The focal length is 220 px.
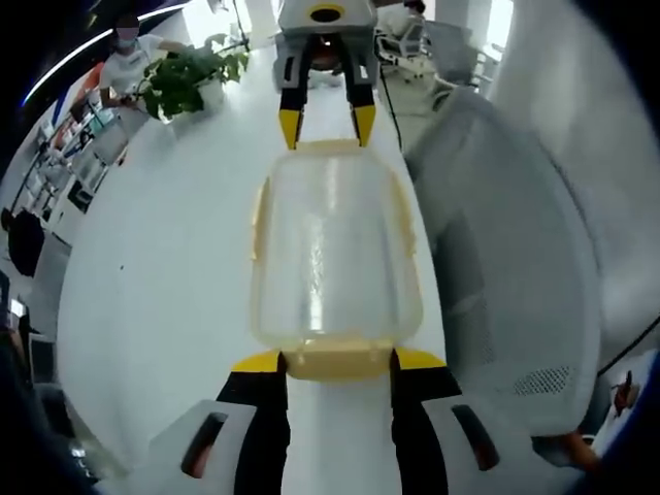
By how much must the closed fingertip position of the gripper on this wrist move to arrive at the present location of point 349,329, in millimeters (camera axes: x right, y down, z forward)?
(14, 19, 54)

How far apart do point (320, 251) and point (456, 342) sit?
0.651ft

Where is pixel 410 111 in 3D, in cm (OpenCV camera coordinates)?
(70.7, -128.1, 168.0)

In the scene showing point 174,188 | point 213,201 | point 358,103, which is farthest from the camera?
point 174,188

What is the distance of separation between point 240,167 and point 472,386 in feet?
1.654

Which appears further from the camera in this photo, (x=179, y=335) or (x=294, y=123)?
(x=179, y=335)

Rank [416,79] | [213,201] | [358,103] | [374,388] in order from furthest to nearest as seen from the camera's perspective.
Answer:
[416,79] > [213,201] > [374,388] > [358,103]

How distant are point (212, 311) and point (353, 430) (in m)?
0.233

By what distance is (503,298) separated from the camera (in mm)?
177

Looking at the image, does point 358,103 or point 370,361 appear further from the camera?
point 358,103

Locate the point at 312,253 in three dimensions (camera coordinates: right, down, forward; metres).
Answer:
(-0.021, 0.004, 0.207)

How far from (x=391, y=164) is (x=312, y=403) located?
0.375 m

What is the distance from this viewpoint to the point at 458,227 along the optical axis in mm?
262

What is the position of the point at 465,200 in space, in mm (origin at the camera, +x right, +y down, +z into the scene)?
(174, -64, 252)

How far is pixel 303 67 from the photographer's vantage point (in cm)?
15.5

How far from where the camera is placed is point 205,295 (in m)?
0.266

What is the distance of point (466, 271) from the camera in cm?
23.7

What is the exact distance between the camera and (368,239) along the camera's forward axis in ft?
0.692

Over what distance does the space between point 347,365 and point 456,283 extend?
0.202 meters

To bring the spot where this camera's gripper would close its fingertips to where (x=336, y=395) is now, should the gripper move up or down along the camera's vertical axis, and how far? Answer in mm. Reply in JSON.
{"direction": "down", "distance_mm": 113}

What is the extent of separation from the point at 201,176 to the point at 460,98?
1.630 ft

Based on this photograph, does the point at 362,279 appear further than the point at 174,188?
No

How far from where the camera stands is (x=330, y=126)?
41.7cm

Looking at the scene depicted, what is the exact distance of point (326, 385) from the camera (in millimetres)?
211

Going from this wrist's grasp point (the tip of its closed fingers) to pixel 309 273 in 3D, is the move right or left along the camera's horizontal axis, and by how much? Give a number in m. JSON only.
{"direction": "left", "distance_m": 0.021}

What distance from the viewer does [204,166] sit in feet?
1.305

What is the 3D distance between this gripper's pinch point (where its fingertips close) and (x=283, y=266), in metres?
0.097
